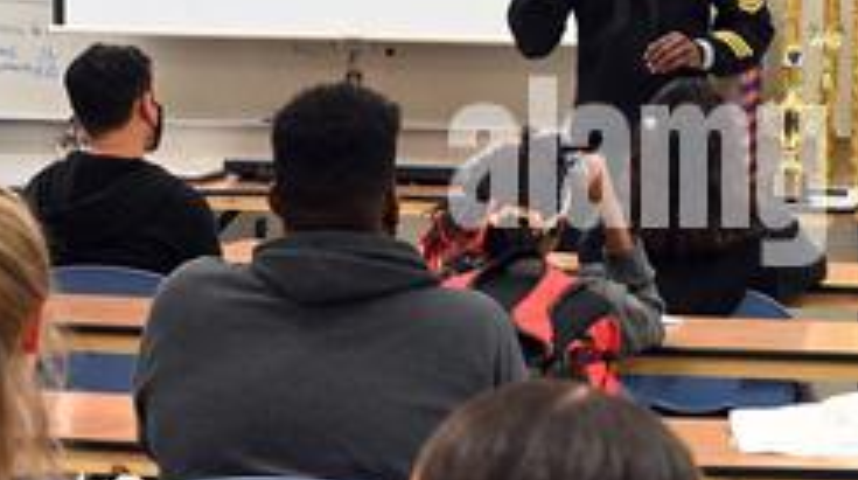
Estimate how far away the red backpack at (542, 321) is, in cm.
335.5
